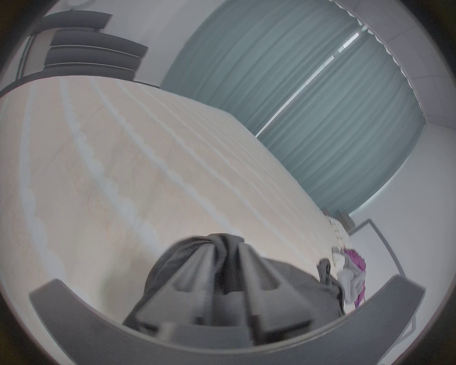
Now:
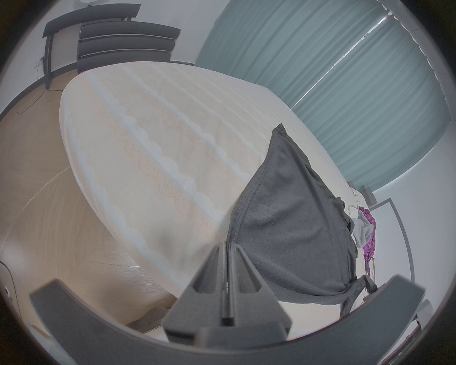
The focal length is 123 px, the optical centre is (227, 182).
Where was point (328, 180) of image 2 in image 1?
[307, 233]
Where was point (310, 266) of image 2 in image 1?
out of view
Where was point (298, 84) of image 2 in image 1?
[266, 108]
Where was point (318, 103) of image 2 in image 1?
[287, 128]
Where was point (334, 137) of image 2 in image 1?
[305, 163]
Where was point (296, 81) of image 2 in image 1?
[263, 105]
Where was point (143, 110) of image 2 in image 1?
out of view
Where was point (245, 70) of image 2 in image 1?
[211, 94]
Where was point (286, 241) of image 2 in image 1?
out of view
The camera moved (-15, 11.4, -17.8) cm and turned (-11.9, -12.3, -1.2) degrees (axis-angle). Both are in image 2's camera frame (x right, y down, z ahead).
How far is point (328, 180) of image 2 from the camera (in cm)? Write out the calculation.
Match in image 1: (307, 233)
Lens distortion: too large to triangulate
Estimated depth ~ 48.0 cm
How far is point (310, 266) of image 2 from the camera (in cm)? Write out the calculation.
Match in image 1: out of view, so can't triangulate
Estimated depth ~ 15.6 cm
